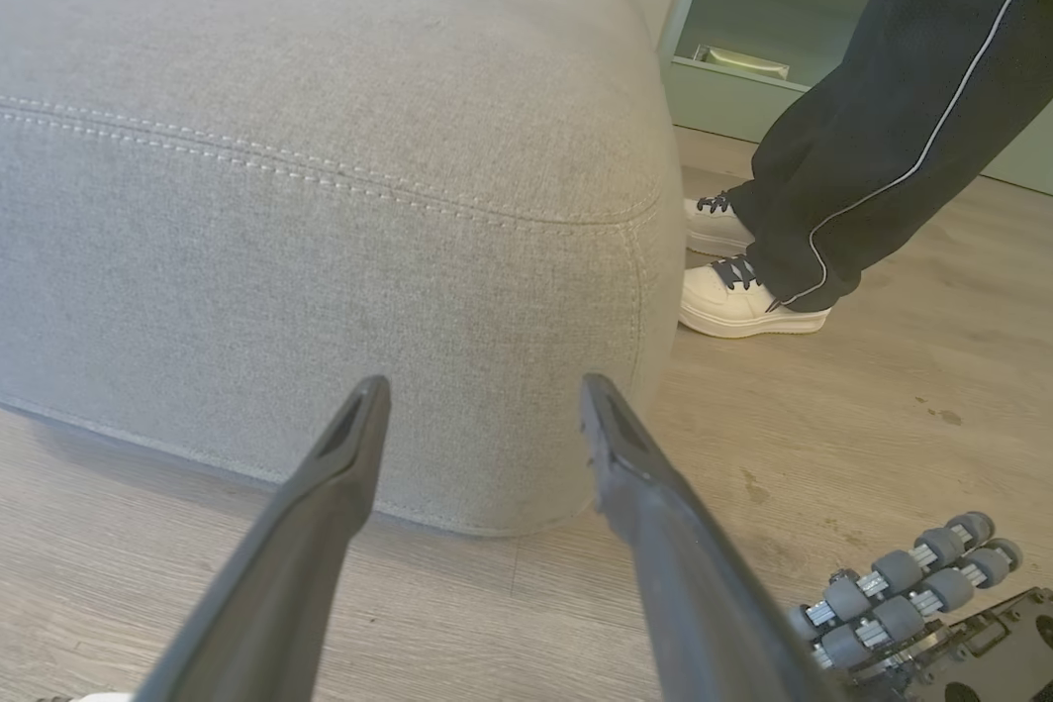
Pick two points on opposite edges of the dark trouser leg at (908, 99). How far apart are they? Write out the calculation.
Real span ~ 19.7 cm
Endpoints: (856, 48), (981, 170)
Span in the image = sqrt((981 - 856)**2 + (170 - 48)**2) = 175 px
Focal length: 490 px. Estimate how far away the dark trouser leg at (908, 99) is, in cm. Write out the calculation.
Depth = focal length * real span / span in the image = 490 * 19.7 / 175 = 55.2 cm
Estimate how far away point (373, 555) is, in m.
0.415
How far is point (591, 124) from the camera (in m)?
0.246
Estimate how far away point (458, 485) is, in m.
0.285
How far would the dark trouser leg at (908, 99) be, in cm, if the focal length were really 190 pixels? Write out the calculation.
Depth = focal length * real span / span in the image = 190 * 19.7 / 175 = 21.4 cm
